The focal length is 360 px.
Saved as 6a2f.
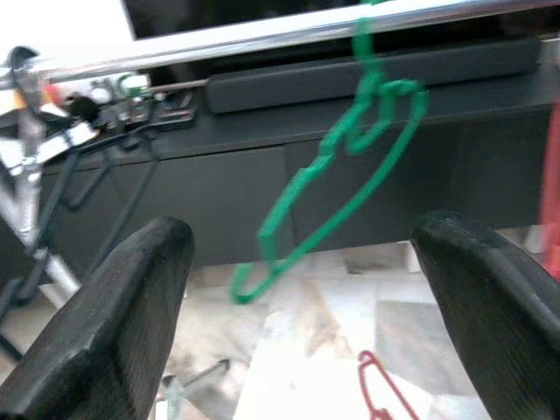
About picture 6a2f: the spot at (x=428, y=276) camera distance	9.7 cm.
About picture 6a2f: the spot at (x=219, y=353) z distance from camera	93.3 cm.
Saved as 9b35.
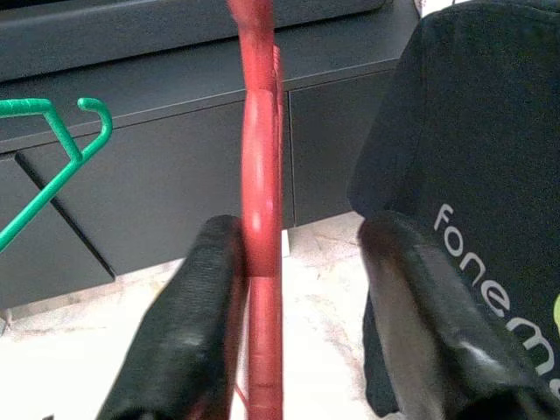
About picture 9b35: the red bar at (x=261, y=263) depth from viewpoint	8.7 cm.
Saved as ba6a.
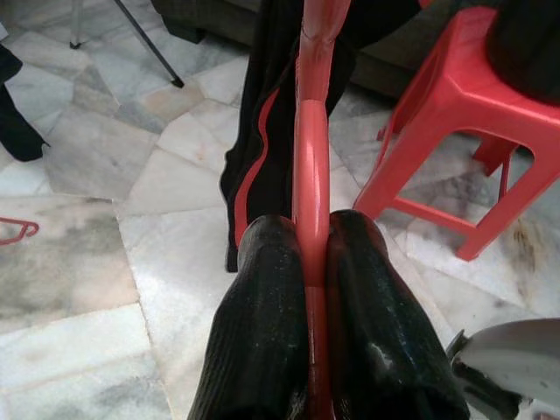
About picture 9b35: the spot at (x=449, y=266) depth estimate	7.0 cm.
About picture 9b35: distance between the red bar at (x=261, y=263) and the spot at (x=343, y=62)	46.0 cm.
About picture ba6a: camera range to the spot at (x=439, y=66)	66.1 cm.
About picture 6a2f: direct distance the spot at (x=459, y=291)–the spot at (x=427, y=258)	1.6 cm.
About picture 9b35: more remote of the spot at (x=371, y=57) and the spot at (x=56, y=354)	The spot at (x=56, y=354).
